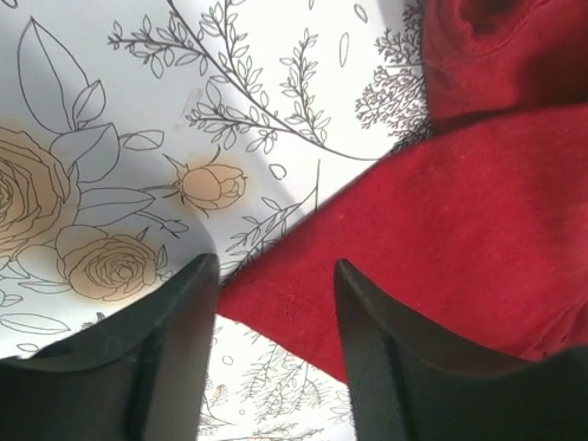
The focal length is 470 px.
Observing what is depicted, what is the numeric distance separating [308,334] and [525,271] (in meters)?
0.103

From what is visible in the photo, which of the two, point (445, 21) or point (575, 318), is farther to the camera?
point (575, 318)

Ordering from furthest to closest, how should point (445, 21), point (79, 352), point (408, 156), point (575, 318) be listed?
1. point (575, 318)
2. point (408, 156)
3. point (445, 21)
4. point (79, 352)

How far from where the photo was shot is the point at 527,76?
0.136 metres

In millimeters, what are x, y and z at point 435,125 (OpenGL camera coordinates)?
(45, 30, -148)

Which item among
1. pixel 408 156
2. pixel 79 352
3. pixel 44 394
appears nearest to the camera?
pixel 44 394

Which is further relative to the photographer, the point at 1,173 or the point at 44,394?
the point at 1,173

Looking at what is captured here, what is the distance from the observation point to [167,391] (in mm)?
91

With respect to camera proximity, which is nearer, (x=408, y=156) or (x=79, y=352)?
(x=79, y=352)

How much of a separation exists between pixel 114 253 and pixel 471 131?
0.114m

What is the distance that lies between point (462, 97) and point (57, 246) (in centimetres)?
11.9

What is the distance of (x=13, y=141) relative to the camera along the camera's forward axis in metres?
0.103

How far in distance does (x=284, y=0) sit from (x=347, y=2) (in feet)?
0.055

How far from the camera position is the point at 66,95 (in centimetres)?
10.1

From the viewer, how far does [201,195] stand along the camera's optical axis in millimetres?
134

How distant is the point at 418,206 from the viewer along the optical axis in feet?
0.549

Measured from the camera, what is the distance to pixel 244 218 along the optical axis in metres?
0.145

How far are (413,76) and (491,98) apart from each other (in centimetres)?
2.3

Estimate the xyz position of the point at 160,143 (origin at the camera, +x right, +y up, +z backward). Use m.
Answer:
(-0.034, 0.020, -0.118)

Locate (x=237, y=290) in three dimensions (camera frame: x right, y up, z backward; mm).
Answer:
(-20, -24, -161)

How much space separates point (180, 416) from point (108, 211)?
57 millimetres

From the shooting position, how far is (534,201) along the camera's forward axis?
0.172 meters

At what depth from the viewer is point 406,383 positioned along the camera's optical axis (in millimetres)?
70
